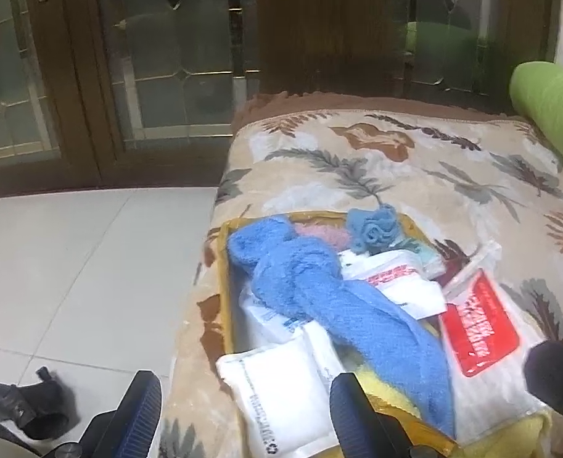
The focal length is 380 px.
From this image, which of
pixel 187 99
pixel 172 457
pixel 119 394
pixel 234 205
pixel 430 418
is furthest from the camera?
pixel 187 99

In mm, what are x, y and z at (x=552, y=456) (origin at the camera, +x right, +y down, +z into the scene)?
(211, 155, 191)

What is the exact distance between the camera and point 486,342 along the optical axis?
0.18m

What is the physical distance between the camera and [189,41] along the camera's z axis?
1081 mm

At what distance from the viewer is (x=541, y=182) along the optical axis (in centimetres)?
55.0

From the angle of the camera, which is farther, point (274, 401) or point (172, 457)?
point (172, 457)

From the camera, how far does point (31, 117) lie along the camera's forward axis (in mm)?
1206

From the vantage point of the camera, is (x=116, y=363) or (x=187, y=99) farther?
(x=187, y=99)

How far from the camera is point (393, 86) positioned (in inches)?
44.47

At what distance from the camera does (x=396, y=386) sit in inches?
7.57

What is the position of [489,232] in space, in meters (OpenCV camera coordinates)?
(0.252, -0.005, 0.413)

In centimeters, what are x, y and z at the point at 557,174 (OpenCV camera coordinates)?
(51.6, -12.4, 57.1)

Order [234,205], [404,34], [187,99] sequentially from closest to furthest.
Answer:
[234,205]
[404,34]
[187,99]

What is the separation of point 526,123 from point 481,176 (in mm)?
365

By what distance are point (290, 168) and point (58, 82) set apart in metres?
1.11

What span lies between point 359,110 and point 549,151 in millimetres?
406

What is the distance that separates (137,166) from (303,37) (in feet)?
2.45

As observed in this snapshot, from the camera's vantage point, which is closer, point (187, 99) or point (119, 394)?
point (119, 394)

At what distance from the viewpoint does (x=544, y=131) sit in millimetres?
646

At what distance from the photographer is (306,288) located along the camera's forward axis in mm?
227

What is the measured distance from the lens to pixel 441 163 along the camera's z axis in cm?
55.6

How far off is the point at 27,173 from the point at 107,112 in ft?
1.64

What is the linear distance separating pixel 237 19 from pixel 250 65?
15.8cm
